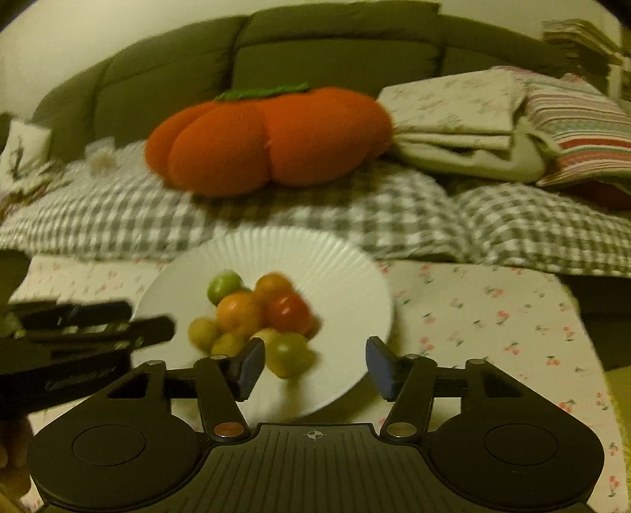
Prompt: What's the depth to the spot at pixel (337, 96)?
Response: The photo places the spot at pixel (337, 96) at a depth of 33.3 centimeters.

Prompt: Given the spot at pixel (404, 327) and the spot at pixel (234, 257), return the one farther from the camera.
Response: Of the spot at pixel (404, 327) and the spot at pixel (234, 257), the more distant from the viewpoint is the spot at pixel (234, 257).

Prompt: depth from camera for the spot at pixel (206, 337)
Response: As far as I can tell, the spot at pixel (206, 337) is 20.8 centimeters from the camera.

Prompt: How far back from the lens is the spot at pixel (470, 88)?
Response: The camera sees the spot at pixel (470, 88) at a depth of 40.9 centimeters.

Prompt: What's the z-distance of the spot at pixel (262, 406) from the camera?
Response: The distance from the camera to the spot at pixel (262, 406) comes out to 16.6 centimeters.

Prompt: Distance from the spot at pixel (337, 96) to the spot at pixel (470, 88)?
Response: Measured in 3D, the distance from the spot at pixel (470, 88) to the spot at pixel (337, 96) is 28.9 centimeters.

